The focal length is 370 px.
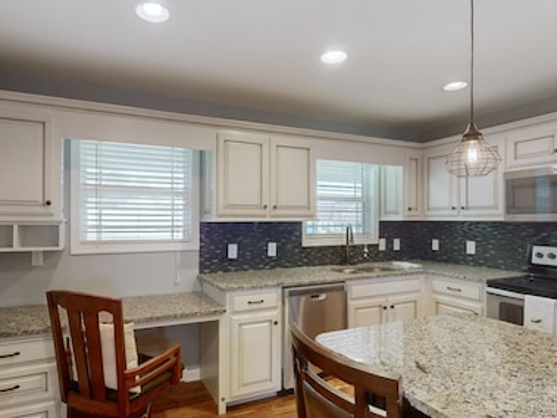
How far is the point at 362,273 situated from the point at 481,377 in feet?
6.90

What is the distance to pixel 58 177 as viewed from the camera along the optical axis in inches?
89.8

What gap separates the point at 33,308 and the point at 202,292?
3.99ft

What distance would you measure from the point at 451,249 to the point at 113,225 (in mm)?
3332

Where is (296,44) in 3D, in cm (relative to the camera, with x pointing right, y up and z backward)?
(9, 94, -219)

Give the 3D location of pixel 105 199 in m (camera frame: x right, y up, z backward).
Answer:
(-1.34, 0.07, -2.79)

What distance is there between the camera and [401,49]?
2.29 m

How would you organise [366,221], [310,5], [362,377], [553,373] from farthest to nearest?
[366,221], [310,5], [553,373], [362,377]

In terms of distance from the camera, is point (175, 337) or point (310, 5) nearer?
point (310, 5)

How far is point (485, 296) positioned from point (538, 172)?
1025 millimetres

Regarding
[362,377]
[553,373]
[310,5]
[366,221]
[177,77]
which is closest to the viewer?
[362,377]

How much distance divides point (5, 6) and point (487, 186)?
3.62m

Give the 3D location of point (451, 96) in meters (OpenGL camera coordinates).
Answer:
(1.40, 0.91, -3.19)

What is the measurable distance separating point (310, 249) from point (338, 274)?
0.51 meters

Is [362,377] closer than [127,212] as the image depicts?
Yes

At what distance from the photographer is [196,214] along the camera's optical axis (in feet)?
10.2

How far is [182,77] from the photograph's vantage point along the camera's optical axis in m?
2.61

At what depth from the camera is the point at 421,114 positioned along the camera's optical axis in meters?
3.73

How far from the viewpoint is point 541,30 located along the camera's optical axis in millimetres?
2107

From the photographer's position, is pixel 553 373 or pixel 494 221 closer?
pixel 553 373

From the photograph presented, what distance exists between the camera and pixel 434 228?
13.9 ft

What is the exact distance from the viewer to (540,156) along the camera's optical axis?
10.0 feet

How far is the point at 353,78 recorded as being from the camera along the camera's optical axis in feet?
9.01
